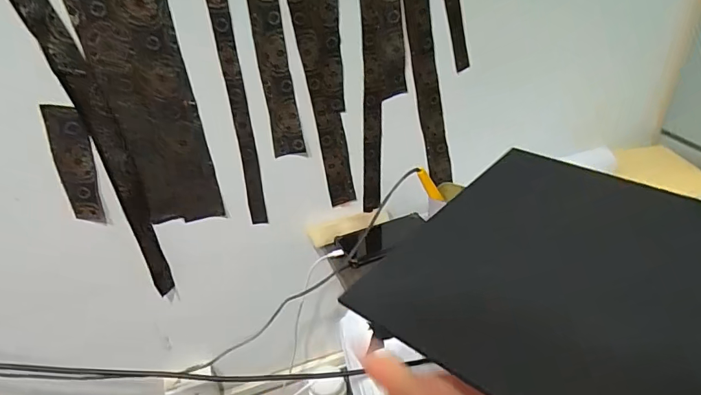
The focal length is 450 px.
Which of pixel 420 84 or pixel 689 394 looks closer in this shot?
pixel 689 394

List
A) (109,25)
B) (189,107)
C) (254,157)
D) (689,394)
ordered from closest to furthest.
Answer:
(689,394) → (109,25) → (189,107) → (254,157)

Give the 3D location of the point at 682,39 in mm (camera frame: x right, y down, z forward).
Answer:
(600, -286, 812)

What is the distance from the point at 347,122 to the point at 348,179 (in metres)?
0.105

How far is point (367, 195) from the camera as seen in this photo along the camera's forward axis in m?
0.799

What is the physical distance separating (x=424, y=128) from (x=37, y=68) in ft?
1.864

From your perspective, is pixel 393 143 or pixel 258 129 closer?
pixel 258 129

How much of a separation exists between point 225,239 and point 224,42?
31.5 cm

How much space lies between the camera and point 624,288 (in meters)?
0.342

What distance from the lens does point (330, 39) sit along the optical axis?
66.6 cm

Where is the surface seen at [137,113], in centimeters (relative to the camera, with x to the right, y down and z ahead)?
(-29.4, -11.6, 62.0)

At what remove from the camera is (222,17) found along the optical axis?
59.1 cm

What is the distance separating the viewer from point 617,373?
352mm

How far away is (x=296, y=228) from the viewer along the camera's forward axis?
772 millimetres

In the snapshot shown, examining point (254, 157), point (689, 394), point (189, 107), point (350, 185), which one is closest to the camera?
point (689, 394)

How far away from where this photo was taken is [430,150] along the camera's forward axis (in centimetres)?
81.0

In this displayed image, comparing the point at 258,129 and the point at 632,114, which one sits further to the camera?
the point at 632,114

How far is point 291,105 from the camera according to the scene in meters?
0.684

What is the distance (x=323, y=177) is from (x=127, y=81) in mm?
321

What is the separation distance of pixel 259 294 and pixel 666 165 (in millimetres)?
829

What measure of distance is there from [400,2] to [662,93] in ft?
1.986

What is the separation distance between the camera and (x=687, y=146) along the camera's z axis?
872mm

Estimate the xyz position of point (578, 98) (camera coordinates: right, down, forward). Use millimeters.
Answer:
(467, -202, 918)
